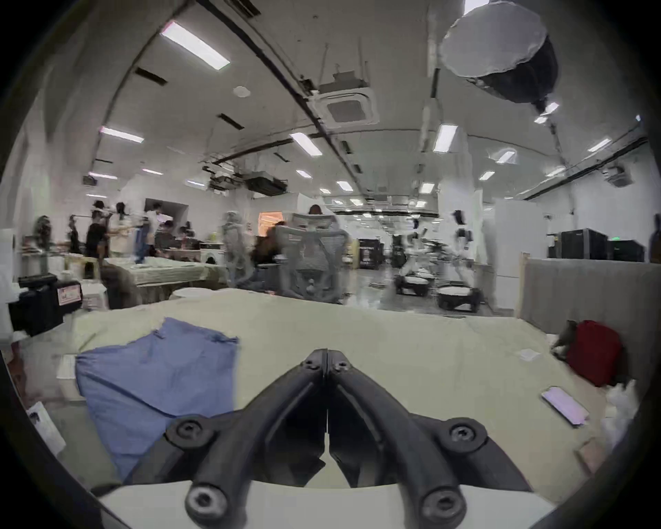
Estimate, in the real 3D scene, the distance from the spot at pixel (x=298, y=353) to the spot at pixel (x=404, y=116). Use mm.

About 6005 millimetres apart.

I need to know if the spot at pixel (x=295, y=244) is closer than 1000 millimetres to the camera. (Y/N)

N

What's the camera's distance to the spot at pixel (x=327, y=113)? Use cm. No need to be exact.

It's roughly 279 centimetres from the lens.

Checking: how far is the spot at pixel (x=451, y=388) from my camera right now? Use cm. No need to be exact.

The spot at pixel (x=451, y=388) sits about 36 centimetres away.

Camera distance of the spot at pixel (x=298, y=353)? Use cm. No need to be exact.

Roughly 55 centimetres from the viewpoint.

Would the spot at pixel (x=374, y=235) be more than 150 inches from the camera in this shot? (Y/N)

Y

